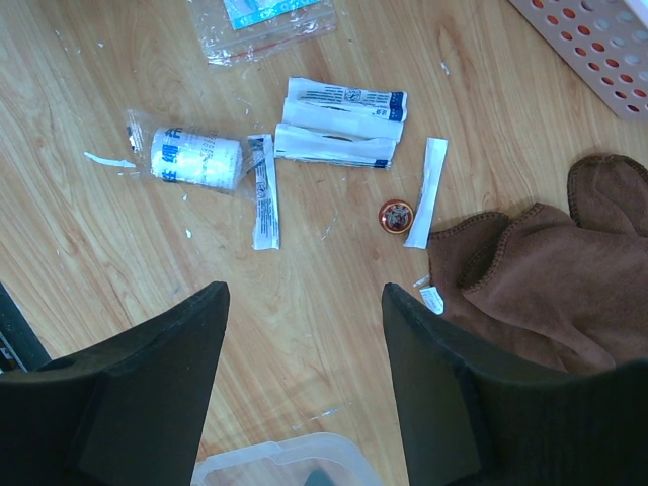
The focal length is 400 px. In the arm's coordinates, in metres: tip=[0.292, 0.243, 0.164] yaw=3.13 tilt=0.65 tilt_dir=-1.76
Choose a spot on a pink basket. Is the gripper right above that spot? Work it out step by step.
Pink basket: at (599, 35)
Where the gripper would land: (286, 221)
Error right in the picture: about 0.190 m
Error up in the picture: about 0.120 m
Picture right, in the arm's axes = (cos(yaw), sin(yaw)) = (cos(3.13), sin(3.13)) = (-1.000, 0.012)
Picture up, in the arm's axes = (-sin(yaw), cos(yaw)) = (-0.012, -1.000)
Move = error right * picture right + error up * picture up = 0.190 * (-1.000, 0.012) + 0.120 * (-0.012, -1.000) = (-0.191, -0.118) m
Goal = tip + move = (0.292, 0.243) + (-0.191, -0.118) = (0.101, 0.125) m
Length of the move = sqrt((-0.191)^2 + (-0.118)^2) = 0.225 m
Lined up (within 0.02 m)? 0.225 >= 0.02, so no
